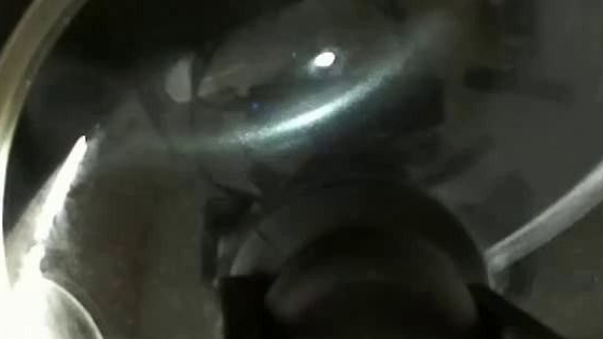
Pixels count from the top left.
Need depth of the spot at pixel (304, 267) from the camera. (Unit: millimetres) Leave out the unit.
Answer:
151
If I'm looking through this camera, how far away is the spot at pixel (284, 282)? (Unit: millimetres) Leave out the unit.
Answer:
151
Along the viewing direction, how far away is the spot at pixel (402, 315)? (Unit: millimetres) Leave out the unit.
Answer:
145
Distance of the spot at pixel (454, 278) from camera < 90 millimeters? Yes or no?
Answer:
no
Checking: how far is the spot at pixel (377, 296) from my camera right now? (Unit: millimetres) Leave out the unit.
Answer:
145
how far is it the spot at pixel (377, 296) to the spot at pixel (454, 278)
(Unit: millimetres) Leave out the unit.
Answer:
19
